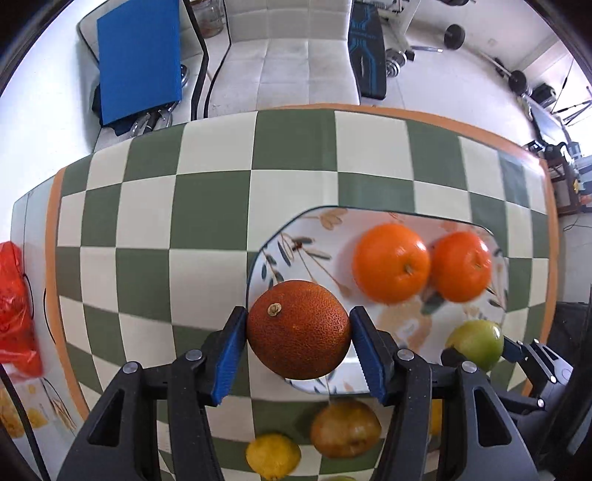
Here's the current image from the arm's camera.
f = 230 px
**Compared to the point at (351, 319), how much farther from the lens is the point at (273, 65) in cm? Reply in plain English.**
It's 40.3 centimeters farther away.

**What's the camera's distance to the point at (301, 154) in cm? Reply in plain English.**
Close to 20.1 centimeters.

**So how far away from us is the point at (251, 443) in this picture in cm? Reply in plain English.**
Approximately 17.4 centimeters.

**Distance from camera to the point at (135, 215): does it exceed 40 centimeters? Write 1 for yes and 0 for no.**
0

